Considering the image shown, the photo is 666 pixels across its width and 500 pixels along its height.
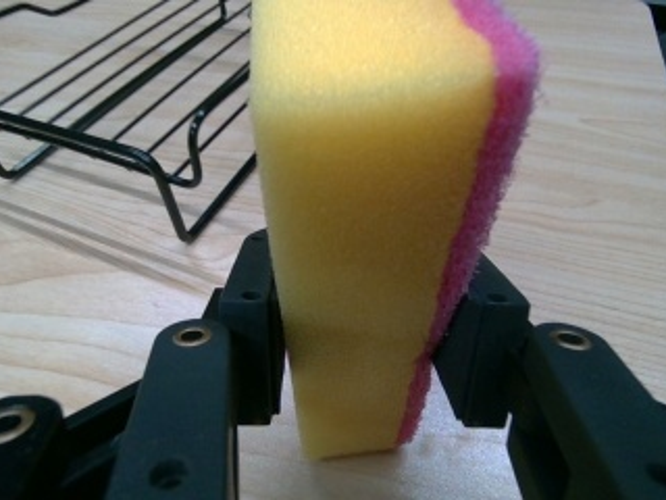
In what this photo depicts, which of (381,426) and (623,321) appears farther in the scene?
(623,321)

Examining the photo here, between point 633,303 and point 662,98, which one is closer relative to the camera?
point 633,303

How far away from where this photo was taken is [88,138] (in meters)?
0.157

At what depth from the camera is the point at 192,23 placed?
32.7 centimetres

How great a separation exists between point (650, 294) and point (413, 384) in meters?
0.127

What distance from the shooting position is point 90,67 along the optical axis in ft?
0.939

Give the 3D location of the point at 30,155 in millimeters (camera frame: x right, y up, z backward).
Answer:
(-153, 48, -222)

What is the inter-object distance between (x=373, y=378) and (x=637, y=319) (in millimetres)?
123

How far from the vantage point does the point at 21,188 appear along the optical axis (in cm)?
21.0

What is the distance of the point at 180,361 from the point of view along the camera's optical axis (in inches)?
2.46

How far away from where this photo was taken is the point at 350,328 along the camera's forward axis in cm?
6.9

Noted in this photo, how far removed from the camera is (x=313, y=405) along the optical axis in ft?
0.291

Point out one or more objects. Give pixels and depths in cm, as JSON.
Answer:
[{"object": "sponge", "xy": [377, 209], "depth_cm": 5.0}]

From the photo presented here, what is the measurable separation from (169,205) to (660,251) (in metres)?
0.187

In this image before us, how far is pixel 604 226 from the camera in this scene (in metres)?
0.185

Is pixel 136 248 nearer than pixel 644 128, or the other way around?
pixel 136 248

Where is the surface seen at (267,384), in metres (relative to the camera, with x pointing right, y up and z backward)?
(-0.011, -0.023, -0.076)

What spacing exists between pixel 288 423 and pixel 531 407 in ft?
0.281
